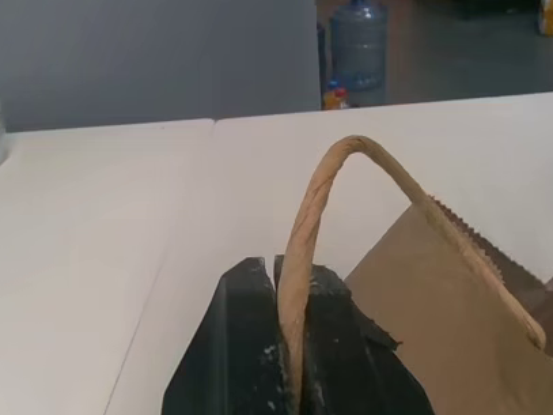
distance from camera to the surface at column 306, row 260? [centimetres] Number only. 7.8
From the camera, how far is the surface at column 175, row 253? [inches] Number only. 17.2
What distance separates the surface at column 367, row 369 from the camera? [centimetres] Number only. 6.4
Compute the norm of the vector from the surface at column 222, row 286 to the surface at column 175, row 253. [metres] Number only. 0.368
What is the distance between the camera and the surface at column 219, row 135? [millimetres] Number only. 610
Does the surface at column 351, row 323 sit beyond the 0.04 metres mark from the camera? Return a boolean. True
